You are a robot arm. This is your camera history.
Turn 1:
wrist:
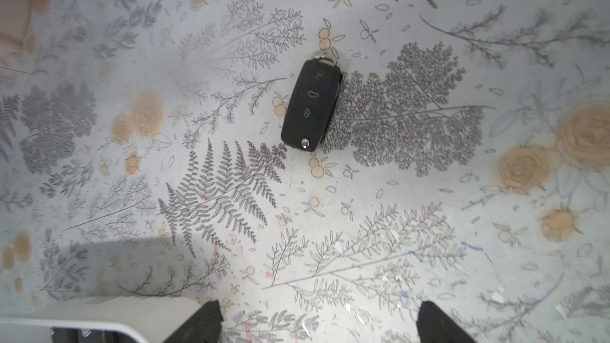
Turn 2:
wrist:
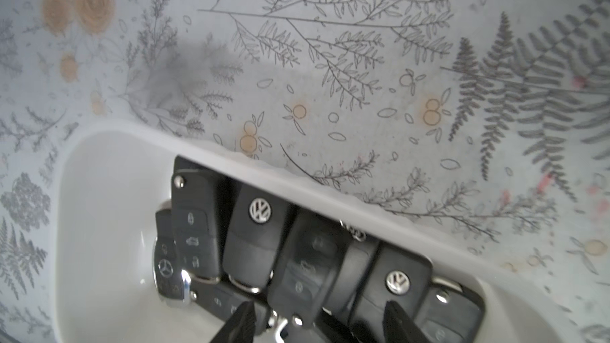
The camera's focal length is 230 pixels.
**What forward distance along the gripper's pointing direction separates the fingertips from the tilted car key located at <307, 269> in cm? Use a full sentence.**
Moving straight along its axis, the tool tip reaches the level of the tilted car key located at <307, 269> after 2.7 centimeters.

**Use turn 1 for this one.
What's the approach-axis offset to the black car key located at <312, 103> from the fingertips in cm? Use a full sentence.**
The remaining forward travel before the fingers are even with the black car key located at <312, 103> is 11.5 centimeters.

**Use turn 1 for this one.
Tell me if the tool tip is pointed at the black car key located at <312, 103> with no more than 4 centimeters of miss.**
no

